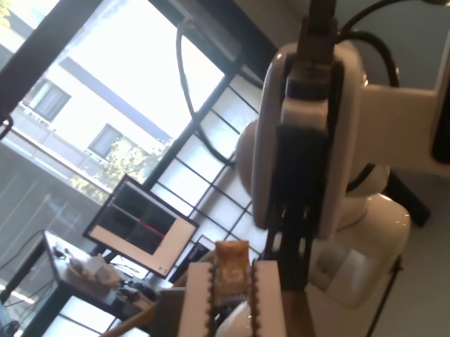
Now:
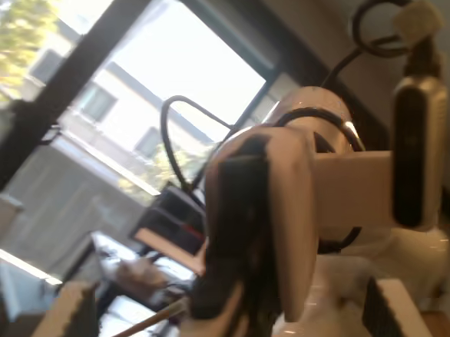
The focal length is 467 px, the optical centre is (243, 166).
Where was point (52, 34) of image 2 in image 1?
[4, 28]
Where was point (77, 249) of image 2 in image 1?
[30, 249]
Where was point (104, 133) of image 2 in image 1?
[56, 131]
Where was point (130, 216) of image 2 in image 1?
[84, 214]
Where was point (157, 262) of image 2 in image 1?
[112, 261]
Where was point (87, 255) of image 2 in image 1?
[40, 255]
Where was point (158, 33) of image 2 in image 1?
[115, 28]
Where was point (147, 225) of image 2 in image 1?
[101, 223]
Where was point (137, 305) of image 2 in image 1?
[91, 306]
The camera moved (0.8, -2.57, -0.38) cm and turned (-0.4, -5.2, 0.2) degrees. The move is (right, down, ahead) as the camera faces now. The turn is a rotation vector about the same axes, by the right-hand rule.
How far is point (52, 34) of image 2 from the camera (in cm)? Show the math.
In image 1: (4, 28)
Lens distortion: small
Corrected for the turn = (4, 28) rotated by (0.4, 5.2, -0.2) degrees = (54, 31)
Disparity in y = 31 - 34 = -3 px, too small to triangulate
Depth by eye ~ 227.1 cm
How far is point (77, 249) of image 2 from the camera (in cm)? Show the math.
In image 1: (30, 249)
Lens distortion: small
Corrected for the turn = (30, 249) rotated by (0.4, 5.2, -0.2) degrees = (80, 243)
Disparity in y = 243 - 249 = -6 px, too small to triangulate
Depth by eye ~ 270.4 cm
